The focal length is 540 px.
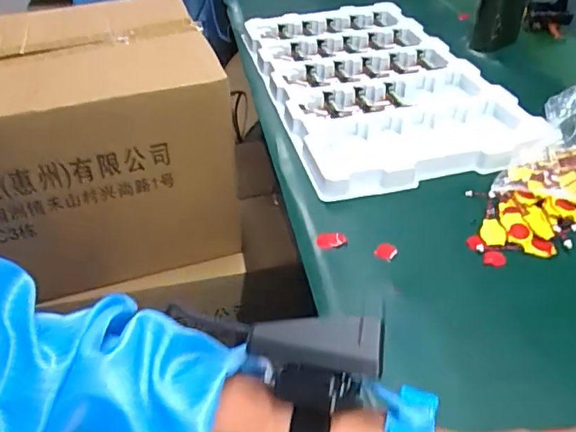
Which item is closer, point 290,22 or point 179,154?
point 179,154

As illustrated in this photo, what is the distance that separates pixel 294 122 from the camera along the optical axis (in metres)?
0.578

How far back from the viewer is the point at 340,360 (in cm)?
27.5

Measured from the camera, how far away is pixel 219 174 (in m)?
0.641

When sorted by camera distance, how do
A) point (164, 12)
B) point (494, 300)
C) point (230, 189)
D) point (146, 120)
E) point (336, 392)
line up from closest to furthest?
point (336, 392)
point (494, 300)
point (146, 120)
point (230, 189)
point (164, 12)

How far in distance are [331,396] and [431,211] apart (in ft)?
0.838

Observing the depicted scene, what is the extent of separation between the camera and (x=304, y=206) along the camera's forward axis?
0.501m

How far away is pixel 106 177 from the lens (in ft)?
1.980

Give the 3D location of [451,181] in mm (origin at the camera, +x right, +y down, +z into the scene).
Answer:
(155, -33, 515)

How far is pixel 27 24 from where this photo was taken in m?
0.746

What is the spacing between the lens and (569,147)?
0.491 metres

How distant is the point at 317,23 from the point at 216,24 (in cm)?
47.7

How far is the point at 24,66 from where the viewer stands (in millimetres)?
639

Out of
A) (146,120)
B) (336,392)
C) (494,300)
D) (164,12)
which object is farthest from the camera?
(164,12)

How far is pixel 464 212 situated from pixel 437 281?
87 millimetres

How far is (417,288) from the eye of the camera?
1.355ft

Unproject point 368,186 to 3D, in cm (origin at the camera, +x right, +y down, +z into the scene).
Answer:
(7.4, -2.8, 50.1)

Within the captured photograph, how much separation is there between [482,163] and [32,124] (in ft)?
1.469

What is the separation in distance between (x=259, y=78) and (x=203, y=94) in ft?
0.493

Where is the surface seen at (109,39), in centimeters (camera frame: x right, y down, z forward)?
(-23.3, -23.1, 68.3)

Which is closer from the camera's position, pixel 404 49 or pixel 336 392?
pixel 336 392

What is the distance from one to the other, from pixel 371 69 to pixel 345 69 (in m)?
0.033
